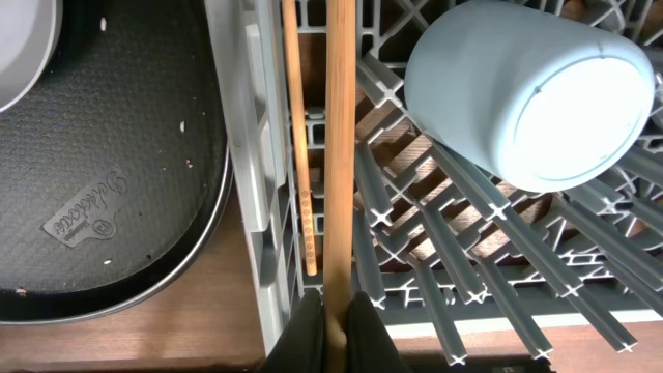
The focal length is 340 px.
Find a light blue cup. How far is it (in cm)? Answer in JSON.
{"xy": [528, 93], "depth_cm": 11.0}
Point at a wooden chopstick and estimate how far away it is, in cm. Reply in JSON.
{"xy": [340, 155], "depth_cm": 7.9}
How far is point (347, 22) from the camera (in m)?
0.077
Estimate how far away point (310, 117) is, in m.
0.204
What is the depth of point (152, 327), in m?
0.306
